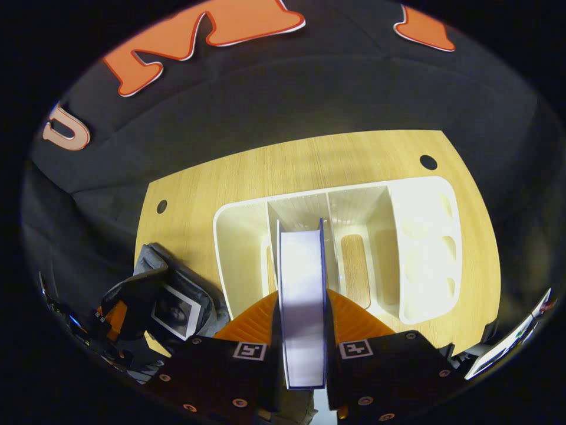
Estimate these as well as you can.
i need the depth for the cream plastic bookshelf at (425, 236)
205 millimetres.
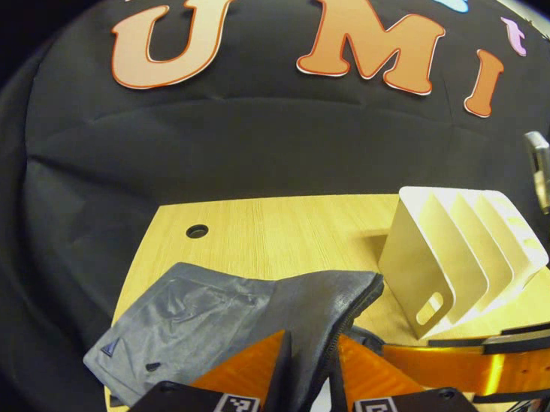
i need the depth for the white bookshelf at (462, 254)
294 millimetres.
